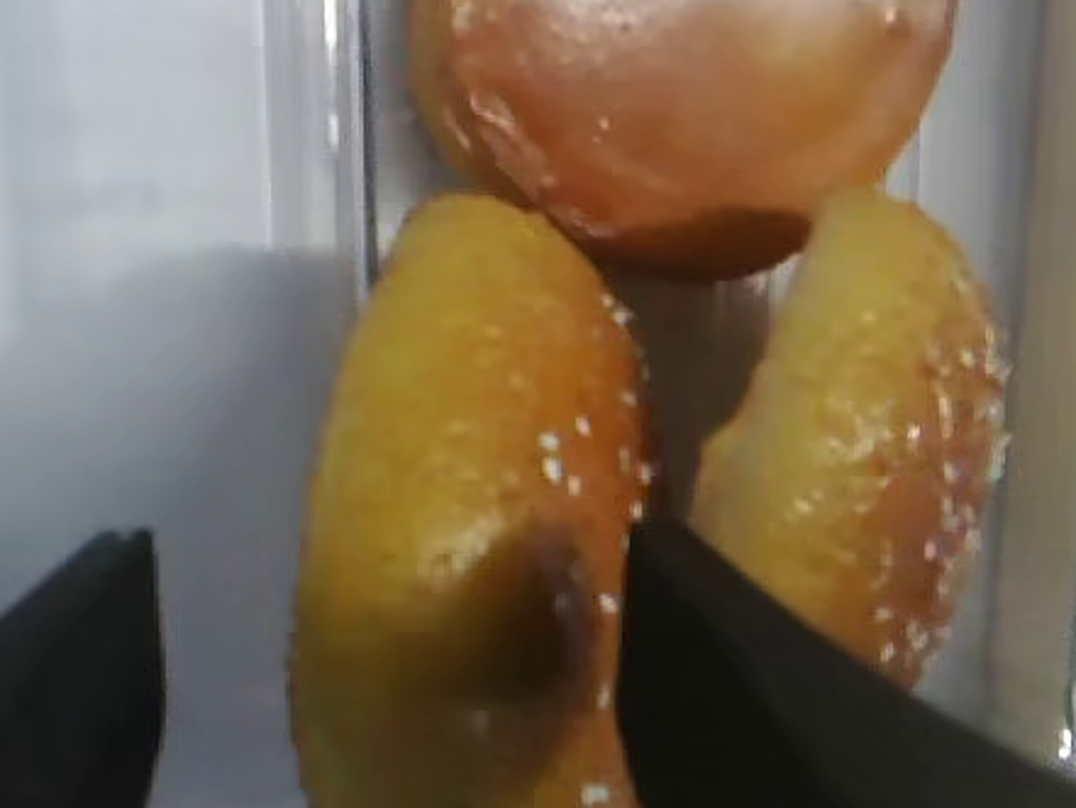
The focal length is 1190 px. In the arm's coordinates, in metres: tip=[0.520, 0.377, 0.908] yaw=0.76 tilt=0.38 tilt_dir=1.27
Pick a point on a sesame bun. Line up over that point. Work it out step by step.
Sesame bun: pixel (464, 560)
Where the gripper would land: (391, 656)
Error right in the image ≈ 0.008 m
Error up in the image ≈ 0.009 m
Image right, in the arm's axes = (cos(yaw), sin(yaw)) = (cos(0.76), sin(0.76)) = (0.725, 0.689)
Image up, in the arm's axes = (-sin(yaw), cos(yaw)) = (-0.689, 0.725)
Move = error right * image right + error up * image up = 0.008 * (0.725, 0.689) + 0.009 * (-0.689, 0.725) = (0.000, 0.012) m
Goal = tip + move = (0.520, 0.377) + (0.000, 0.012) = (0.520, 0.389) m
Distance to move = sqrt(0.000^2 + 0.012^2) = 0.012 m
Lined up before the move (within 0.02 m)? 0.012 < 0.02, so yes
